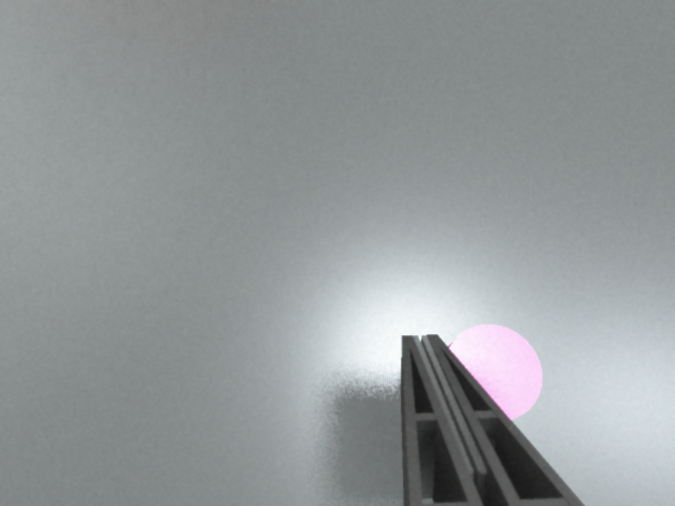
Where along the depth axis is the cylinder at (501, 366), counting from the camera (cm)? 15.6 cm.
How much distance separates the camera from the point at (232, 332) (cm)? 21.2 cm.
How far from the camera would you say the point at (158, 399) is (cm)? 20.7 cm.
Tell me how far into the scene the point at (285, 444) sits, measured from the camera. Answer in cm. 19.2 cm.
